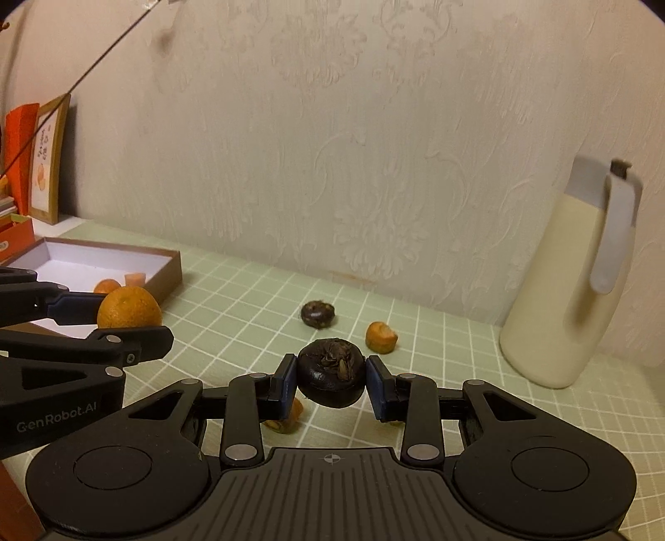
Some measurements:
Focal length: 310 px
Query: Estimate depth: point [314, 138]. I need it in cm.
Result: Approximately 40.8 cm.
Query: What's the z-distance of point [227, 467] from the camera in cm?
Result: Approximately 5.4 cm.
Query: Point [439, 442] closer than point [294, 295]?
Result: Yes.
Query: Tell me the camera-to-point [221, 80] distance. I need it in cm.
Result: Approximately 39.8 cm.
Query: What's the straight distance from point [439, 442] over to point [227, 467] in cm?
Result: Approximately 4.6 cm.
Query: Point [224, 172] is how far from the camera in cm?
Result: Approximately 46.8 cm.
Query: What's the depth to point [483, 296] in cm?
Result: Approximately 43.1 cm.
